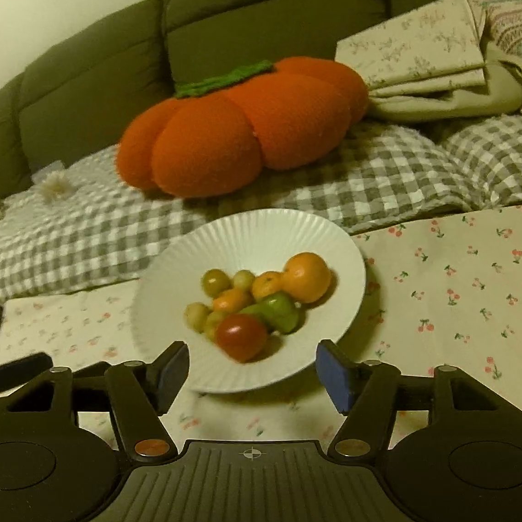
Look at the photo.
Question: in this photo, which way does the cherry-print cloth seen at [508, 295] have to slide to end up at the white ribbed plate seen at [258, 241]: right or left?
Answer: left

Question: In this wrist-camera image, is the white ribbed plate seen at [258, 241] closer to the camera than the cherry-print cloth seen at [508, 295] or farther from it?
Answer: farther

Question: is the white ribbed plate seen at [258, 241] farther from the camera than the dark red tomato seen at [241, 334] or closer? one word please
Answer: farther

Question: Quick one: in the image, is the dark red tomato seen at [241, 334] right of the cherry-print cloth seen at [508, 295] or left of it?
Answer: left

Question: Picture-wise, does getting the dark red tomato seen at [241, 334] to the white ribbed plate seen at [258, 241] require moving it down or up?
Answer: up

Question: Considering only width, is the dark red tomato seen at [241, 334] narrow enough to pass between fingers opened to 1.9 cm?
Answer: no

